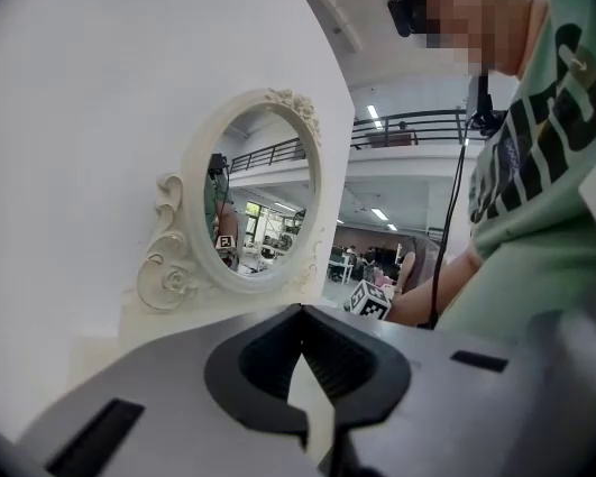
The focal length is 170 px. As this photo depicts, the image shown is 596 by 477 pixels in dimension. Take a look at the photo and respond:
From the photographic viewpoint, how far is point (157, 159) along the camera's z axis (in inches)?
11.52

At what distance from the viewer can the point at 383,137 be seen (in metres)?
2.647

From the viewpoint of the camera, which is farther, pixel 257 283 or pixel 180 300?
pixel 257 283

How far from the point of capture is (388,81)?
2652mm

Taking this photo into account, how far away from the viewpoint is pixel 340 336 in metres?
0.074

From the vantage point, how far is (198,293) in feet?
1.298

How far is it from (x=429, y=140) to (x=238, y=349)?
3588 millimetres

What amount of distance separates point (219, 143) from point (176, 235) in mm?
243

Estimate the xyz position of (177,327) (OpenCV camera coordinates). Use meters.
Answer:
(-0.300, 0.229, 0.356)

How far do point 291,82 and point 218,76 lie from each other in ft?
0.968

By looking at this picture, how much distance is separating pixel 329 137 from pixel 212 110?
551 mm

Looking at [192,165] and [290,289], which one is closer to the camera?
[192,165]

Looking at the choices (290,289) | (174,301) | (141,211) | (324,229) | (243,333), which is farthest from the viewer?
(324,229)

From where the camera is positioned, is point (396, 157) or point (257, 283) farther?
point (396, 157)

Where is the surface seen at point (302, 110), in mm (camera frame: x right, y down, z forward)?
(15, -454, 507)

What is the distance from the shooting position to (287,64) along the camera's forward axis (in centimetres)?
45.2

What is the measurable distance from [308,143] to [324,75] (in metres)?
0.433

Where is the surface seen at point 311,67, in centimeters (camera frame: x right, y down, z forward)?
(5.9, -75.4, 54.1)

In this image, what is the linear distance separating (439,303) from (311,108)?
71.9 centimetres

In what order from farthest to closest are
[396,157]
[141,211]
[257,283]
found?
1. [396,157]
2. [257,283]
3. [141,211]

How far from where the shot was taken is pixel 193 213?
1.135ft

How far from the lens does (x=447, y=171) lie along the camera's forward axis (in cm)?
182.6

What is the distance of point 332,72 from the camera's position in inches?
26.12
